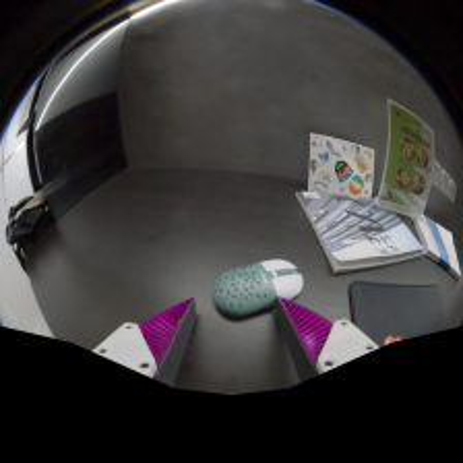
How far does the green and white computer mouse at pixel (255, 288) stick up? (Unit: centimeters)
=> about 2.8 cm
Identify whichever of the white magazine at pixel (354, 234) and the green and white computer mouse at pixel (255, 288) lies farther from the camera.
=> the white magazine
